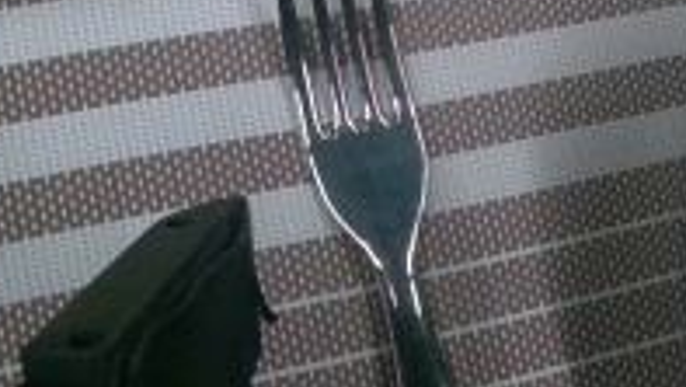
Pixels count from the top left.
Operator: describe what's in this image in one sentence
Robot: A shiny metal fork lies on a brown and white striped woven surface, with a black gripper part at the lower left.
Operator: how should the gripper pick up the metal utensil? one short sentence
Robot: Grasp it across the narrow handle, away from the tines.
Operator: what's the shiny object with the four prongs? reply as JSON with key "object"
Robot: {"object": "fork"}
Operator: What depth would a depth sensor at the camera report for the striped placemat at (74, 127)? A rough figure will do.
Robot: It's roughly 16cm from the lens.
